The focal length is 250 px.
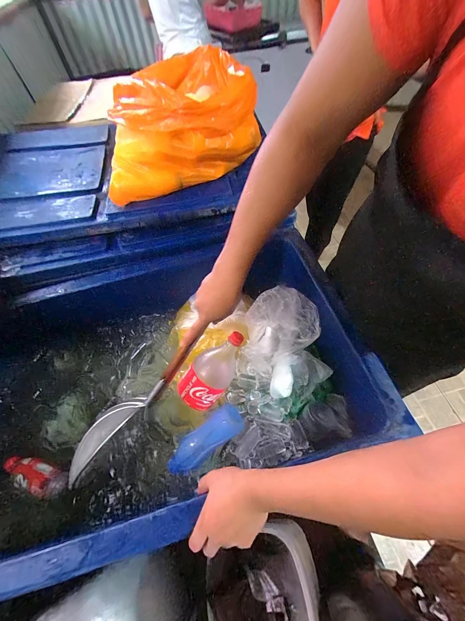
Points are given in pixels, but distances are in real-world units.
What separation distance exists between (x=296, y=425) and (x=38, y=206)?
874 millimetres

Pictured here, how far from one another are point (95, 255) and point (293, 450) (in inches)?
27.00

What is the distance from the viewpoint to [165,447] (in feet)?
1.970

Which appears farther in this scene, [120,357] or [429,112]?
[120,357]

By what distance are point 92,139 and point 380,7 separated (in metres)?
0.939

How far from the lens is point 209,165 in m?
0.626

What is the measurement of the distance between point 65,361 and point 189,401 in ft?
1.309

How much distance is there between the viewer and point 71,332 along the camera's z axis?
0.714 meters

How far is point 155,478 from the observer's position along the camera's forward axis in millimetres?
566

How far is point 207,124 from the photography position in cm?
53.6

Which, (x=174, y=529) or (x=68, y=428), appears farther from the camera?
(x=68, y=428)

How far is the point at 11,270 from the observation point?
2.076 feet

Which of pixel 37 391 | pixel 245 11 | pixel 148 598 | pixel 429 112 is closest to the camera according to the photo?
pixel 429 112

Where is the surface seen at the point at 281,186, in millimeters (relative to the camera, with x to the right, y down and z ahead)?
(62, -158, 313)

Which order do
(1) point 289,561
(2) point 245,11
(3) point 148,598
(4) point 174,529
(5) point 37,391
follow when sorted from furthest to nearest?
(2) point 245,11, (5) point 37,391, (1) point 289,561, (3) point 148,598, (4) point 174,529

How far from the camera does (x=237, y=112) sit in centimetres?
55.7

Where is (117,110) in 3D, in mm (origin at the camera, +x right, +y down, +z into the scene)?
(-288, -502, 615)

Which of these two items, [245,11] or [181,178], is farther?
[245,11]

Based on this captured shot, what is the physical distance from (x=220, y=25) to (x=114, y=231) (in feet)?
7.163

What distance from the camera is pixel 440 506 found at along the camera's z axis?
194mm

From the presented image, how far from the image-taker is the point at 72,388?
663mm

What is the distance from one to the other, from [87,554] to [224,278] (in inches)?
17.95

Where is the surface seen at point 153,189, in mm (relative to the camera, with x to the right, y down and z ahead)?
(-202, -311, 628)
